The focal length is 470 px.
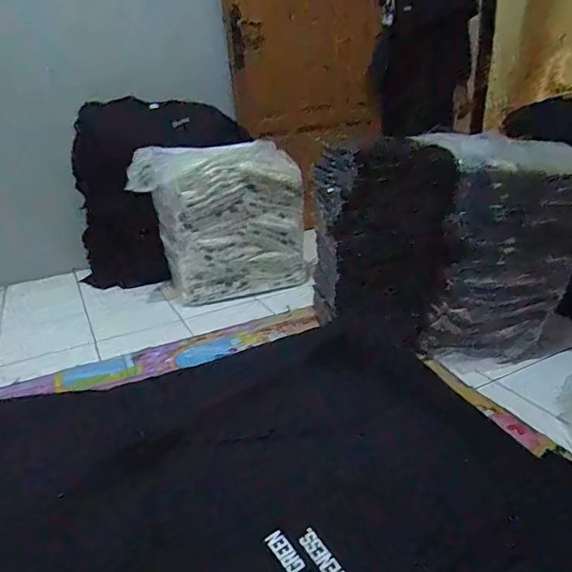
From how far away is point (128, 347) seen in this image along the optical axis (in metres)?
1.607

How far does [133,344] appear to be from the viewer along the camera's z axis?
1622 mm

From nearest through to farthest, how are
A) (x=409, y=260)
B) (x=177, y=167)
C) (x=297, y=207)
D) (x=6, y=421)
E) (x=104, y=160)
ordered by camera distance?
(x=6, y=421)
(x=409, y=260)
(x=177, y=167)
(x=297, y=207)
(x=104, y=160)

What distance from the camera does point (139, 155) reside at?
5.614ft

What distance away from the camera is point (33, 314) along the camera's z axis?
1.967 meters

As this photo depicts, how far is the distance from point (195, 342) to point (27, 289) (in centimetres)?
112.2

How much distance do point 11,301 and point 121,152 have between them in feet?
2.687

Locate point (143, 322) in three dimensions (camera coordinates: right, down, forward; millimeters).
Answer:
(-528, 145, 1773)

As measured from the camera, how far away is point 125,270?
2.334 m

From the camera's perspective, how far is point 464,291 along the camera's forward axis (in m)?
1.277

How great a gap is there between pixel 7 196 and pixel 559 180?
2196 mm

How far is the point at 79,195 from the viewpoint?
2.238m

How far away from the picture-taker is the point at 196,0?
2166 millimetres

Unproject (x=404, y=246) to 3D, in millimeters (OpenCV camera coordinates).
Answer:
(324, -101, 1275)

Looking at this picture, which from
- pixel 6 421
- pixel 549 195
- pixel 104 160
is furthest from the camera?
pixel 104 160

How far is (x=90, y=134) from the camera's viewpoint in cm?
215.9

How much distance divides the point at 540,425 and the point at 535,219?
1.686 feet

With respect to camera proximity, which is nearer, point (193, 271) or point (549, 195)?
point (549, 195)

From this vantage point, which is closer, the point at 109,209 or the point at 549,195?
the point at 549,195

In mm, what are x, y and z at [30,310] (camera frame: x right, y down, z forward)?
(-1063, 115, 2011)

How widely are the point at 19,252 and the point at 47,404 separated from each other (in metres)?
2.002

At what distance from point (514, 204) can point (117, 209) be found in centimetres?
173.5

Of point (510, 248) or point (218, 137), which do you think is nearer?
point (510, 248)
